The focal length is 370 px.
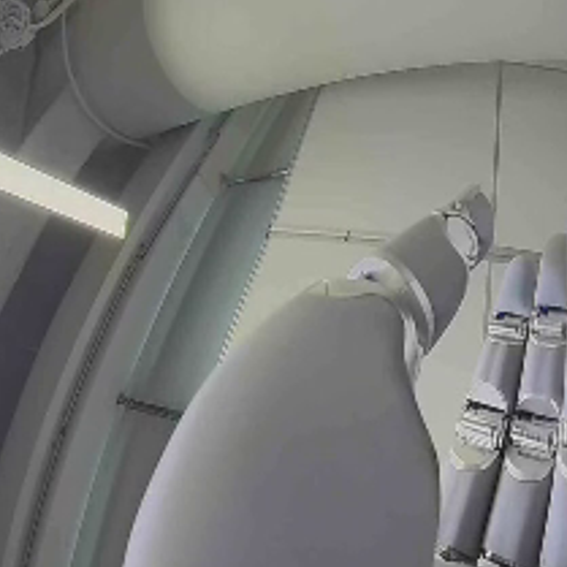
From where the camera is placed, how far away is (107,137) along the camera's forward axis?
190.5 cm

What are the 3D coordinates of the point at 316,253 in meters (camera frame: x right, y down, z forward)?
(0.113, -0.085, 1.322)

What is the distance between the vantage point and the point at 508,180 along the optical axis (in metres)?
1.104

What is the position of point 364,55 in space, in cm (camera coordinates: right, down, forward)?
(24.9, -65.5, 122.7)

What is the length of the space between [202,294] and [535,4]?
1505 mm

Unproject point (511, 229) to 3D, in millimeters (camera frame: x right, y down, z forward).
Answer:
(710, -160, 1023)

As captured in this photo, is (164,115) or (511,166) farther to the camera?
(164,115)

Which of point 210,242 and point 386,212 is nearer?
point 386,212

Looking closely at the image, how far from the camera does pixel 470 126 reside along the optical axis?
50.40 inches

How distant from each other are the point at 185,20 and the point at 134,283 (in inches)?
33.85

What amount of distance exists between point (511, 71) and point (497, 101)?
0.495ft

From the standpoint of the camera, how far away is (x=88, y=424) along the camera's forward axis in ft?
4.641

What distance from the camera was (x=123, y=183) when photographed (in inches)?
76.97

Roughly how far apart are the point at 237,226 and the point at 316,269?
577 mm

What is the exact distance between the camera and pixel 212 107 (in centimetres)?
167.5

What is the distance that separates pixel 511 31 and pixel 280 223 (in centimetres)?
98.9

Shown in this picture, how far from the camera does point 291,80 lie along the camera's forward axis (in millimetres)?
1430

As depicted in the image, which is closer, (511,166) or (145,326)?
(511,166)

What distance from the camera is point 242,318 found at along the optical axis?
1.327 m

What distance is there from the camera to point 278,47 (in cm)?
132.9

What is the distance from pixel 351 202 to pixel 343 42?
0.468m
